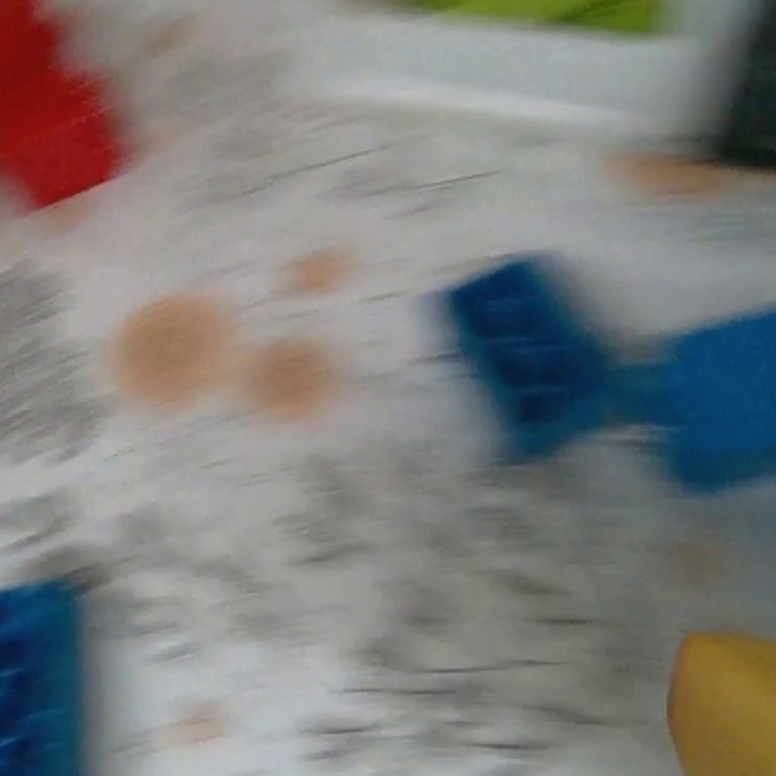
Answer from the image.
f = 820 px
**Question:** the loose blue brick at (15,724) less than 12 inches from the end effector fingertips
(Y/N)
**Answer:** Y

